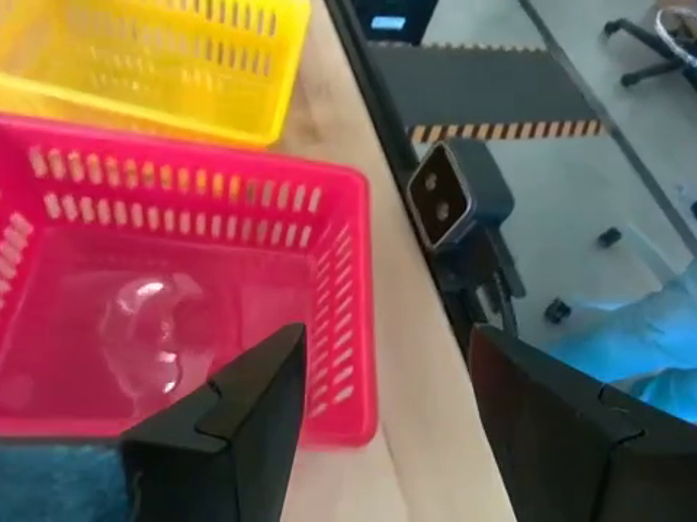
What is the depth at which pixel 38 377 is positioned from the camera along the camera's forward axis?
184 millimetres

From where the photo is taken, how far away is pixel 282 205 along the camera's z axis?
0.689 ft

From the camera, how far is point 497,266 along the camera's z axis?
0.222 metres

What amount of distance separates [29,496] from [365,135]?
28.5 cm

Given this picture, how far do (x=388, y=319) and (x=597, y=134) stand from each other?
161.7cm

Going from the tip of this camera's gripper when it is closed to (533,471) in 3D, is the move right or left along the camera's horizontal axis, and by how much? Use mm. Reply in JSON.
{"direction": "right", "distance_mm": 19}

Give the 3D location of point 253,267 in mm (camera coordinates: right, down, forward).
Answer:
(-46, 3, 230)

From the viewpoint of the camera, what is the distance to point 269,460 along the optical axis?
73 mm

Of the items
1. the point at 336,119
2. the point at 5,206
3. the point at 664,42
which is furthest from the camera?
the point at 664,42

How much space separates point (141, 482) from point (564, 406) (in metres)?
0.058

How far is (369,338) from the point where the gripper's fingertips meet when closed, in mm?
58

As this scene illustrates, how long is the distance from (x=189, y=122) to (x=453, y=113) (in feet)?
4.443

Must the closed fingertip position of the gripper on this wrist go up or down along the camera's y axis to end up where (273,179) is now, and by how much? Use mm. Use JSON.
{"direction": "up", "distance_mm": 54}

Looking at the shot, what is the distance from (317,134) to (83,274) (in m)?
0.153

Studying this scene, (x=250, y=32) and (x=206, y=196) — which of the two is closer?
(x=206, y=196)

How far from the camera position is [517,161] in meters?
1.414

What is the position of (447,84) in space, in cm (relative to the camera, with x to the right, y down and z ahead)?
(31.9, -56.5, 150.3)

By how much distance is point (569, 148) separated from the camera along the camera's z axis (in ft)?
4.897

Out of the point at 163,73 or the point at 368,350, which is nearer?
the point at 368,350

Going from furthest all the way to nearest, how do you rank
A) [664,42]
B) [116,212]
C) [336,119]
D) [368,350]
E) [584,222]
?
1. [664,42]
2. [584,222]
3. [336,119]
4. [116,212]
5. [368,350]

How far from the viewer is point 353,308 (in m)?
0.177

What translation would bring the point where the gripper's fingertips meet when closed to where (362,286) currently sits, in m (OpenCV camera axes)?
(-0.006, -0.011, 0.067)

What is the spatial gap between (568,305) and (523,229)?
0.240m

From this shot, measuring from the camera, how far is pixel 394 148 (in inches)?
11.71

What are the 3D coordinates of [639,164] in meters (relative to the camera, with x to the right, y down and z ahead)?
(0.954, -0.316, 1.519)

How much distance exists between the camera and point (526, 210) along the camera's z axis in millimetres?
1307

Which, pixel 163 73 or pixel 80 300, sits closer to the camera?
pixel 80 300
